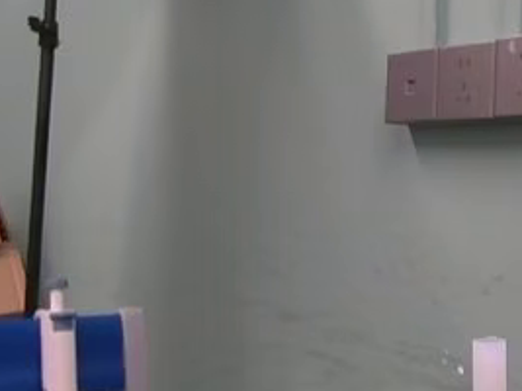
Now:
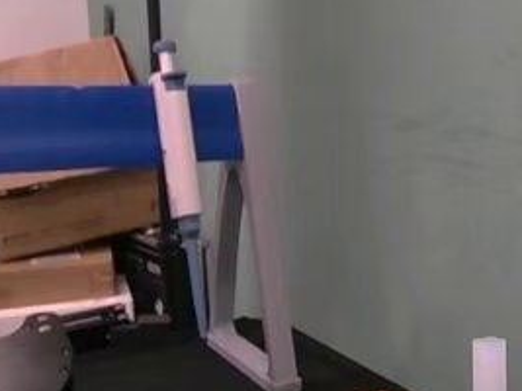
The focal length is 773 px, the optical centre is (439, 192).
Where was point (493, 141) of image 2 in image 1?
[370, 347]
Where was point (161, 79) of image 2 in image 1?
[49, 317]
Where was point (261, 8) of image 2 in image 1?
[147, 176]
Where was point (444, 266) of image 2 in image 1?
out of view
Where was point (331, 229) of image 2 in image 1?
out of view
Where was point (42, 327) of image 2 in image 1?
out of view
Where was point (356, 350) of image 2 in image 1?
out of view
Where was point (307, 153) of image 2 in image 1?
[182, 327]
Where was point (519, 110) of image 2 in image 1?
[395, 322]
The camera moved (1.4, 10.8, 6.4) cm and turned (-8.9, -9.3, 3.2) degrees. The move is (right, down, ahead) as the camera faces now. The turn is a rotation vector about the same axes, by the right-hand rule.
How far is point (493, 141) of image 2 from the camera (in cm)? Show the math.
Match in image 1: (370, 347)
Lens distortion: small
Without the rotation = (370, 347) rotated by (8.9, 9.3, -3.2) degrees = (501, 225)
Disparity in y = 225 - 141 = 84 px
Pixels from centre = 225 - 192 = 33 px
Depth = (focal length · move down - pixels from centre · move ahead) / disparity = (773 · 10.8 - 33 · 6.4) / 84 = (8348.4 - 211.2) / 84 = 8137.2 / 84 = 96.9 cm
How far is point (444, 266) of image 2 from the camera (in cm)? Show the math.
Match in image 1: out of view, so can't triangulate
Depth ≈ 106.6 cm
